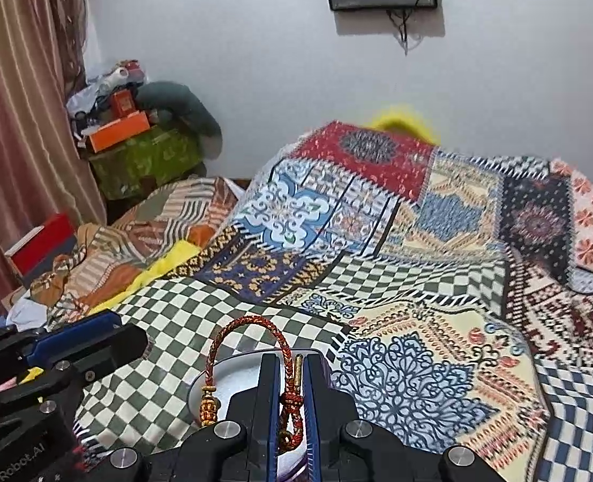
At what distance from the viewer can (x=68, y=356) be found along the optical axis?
11.2 centimetres

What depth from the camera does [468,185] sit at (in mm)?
546

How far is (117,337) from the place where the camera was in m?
0.133

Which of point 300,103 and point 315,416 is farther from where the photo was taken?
point 300,103

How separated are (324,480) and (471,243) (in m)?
0.438

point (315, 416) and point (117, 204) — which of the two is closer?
point (315, 416)

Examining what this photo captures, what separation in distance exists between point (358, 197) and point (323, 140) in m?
0.179

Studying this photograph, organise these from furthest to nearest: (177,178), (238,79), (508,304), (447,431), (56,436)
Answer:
1. (177,178)
2. (238,79)
3. (508,304)
4. (447,431)
5. (56,436)

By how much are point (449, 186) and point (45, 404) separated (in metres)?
0.618

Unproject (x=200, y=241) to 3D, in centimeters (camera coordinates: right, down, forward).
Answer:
(-25.8, -0.3, 86.8)

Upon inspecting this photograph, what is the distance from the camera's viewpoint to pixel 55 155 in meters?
1.374

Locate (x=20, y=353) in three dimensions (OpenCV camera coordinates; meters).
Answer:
(-0.140, 0.052, 0.117)

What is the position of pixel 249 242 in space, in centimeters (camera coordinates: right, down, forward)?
(-6.1, 0.1, 43.5)

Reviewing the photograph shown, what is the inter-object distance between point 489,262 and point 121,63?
190.3cm

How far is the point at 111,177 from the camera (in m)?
1.469

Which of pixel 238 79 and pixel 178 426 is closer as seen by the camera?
pixel 178 426

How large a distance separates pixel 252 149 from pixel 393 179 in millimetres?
1192

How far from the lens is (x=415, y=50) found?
1.043 m

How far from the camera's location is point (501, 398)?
171 millimetres

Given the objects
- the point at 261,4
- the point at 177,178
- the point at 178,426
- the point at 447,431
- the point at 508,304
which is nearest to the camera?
the point at 447,431

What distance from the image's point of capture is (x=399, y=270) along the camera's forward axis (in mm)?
383

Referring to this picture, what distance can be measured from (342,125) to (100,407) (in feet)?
2.226

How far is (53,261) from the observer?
2.856ft
